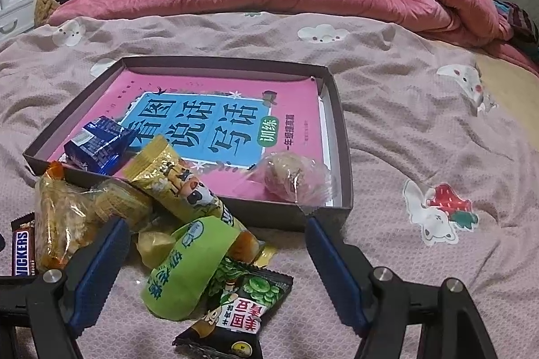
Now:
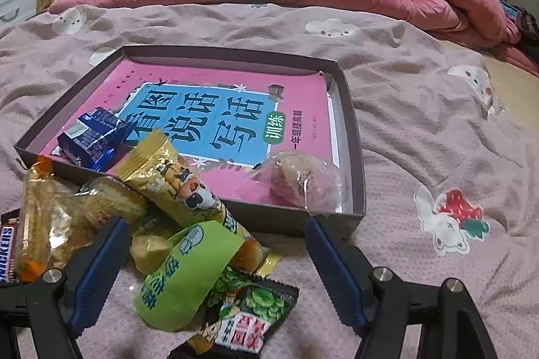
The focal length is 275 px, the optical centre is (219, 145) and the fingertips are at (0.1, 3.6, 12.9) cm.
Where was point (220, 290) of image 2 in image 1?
[220, 280]
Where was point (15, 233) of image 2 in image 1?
[32, 235]
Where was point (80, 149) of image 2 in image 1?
[87, 155]
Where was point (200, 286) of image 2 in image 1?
[201, 276]
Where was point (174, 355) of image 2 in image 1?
[179, 341]
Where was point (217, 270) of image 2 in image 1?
[216, 260]
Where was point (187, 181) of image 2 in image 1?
[188, 180]
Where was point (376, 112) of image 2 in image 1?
[365, 114]
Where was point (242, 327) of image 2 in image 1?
[240, 311]
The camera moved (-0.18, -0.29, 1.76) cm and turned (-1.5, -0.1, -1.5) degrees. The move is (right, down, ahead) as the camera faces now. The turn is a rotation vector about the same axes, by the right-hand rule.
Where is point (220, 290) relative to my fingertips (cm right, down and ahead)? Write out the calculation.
Match in image 1: (220, 280)
Lens distortion: too large to triangulate
Depth by eye ≈ 14.0 cm
Right of the camera ≈ 0.1 cm
Down from the camera ≈ 8.2 cm
From the fingertips = (right, down, depth) - fingertips = (0.1, 8.2, 14.0) - (0.1, 3.6, 12.9) = (0.0, 4.6, 1.1) cm
Between the fingers? no
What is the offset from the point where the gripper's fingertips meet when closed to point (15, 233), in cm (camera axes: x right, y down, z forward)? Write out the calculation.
Match in image 1: (32, 235)
Lens distortion: too large to triangulate
Depth by eye ≈ 15.6 cm
Right of the camera ≈ -15.3 cm
Down from the camera ≈ 6.6 cm
From the fingertips = (right, down, depth) - fingertips = (-15.3, 6.6, 15.6) - (0.1, 3.6, 12.9) = (-15.4, 3.0, 2.7) cm
Between the fingers? no
